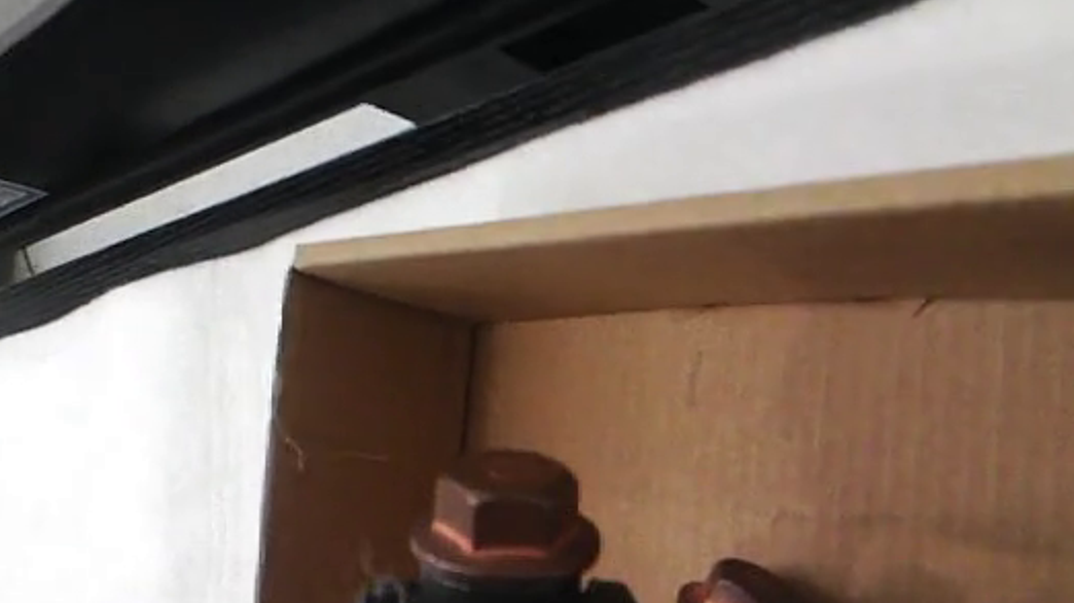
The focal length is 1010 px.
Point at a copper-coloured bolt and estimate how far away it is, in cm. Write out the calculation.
Location: (509, 523)
Edges: (433, 515), (581, 515)
Apparent size = 581 - 433 = 148 px
Physical size ≈ 1.6 cm
Depth = focal length * physical size / apparent size = 1010 * 1.6 / 148 = 10.9 cm
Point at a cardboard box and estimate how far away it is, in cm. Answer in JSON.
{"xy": [865, 385], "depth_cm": 15.3}
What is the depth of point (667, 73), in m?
0.19
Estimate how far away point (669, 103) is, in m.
0.19
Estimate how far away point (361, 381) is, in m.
0.18
